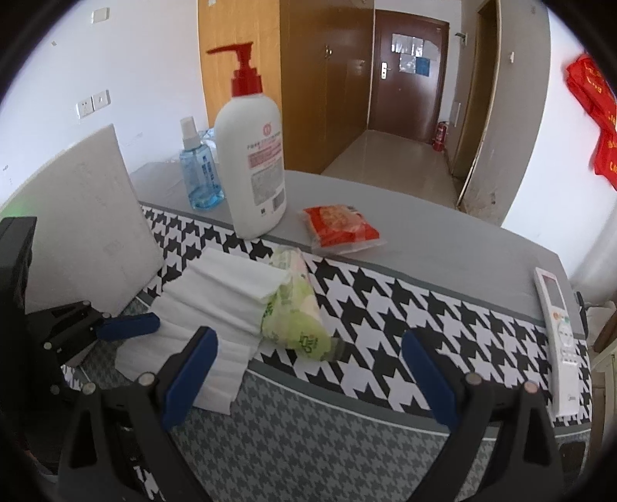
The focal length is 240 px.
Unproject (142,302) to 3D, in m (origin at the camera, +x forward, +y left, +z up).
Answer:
(0.192, 0.167, -0.039)

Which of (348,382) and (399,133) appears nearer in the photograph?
(348,382)

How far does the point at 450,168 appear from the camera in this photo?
2.190 metres

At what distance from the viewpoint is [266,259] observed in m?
0.231

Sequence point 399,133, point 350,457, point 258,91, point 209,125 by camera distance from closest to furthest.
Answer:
point 350,457 → point 258,91 → point 209,125 → point 399,133

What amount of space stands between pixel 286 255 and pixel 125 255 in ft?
0.507

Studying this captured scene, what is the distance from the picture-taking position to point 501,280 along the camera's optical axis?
0.206 m

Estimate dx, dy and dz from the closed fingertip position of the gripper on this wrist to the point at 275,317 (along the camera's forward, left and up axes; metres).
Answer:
(0.020, 0.022, 0.001)

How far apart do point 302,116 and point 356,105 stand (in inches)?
58.48

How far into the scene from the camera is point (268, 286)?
16.3 centimetres

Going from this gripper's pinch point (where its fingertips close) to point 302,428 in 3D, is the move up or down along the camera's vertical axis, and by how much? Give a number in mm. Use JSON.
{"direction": "down", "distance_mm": 71}

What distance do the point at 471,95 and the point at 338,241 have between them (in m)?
2.517

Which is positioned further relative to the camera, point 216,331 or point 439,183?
point 439,183

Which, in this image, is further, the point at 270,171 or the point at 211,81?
the point at 211,81

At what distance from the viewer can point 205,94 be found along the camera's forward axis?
1.146 m

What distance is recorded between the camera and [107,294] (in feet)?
0.528

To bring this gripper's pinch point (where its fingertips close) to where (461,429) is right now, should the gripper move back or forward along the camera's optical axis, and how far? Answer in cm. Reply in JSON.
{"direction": "back", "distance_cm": 8.6}

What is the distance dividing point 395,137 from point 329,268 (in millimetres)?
3469

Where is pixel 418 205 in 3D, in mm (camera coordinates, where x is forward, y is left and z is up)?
(298, -153, 80)

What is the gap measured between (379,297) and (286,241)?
0.365ft

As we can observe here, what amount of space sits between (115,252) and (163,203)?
7.43 inches

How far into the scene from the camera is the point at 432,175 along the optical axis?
6.851 feet

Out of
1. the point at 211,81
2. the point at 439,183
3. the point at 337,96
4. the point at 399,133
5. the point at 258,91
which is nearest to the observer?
the point at 258,91

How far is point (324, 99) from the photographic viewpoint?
152.7 cm

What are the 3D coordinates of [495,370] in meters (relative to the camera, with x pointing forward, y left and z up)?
(0.139, -0.160, -0.092)

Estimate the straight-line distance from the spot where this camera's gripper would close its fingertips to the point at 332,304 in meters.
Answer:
0.069

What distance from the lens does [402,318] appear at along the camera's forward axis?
0.600 feet
